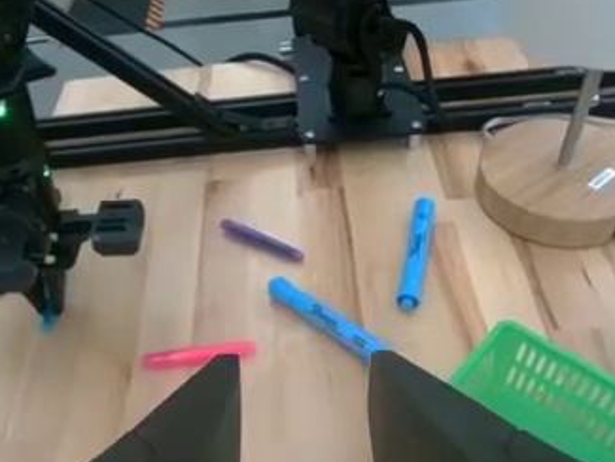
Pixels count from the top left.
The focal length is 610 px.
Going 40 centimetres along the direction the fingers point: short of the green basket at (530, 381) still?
No

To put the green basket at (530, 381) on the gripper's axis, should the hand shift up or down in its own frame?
The gripper should go down.

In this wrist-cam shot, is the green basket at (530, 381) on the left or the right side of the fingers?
Right for the green basket at (530, 381).

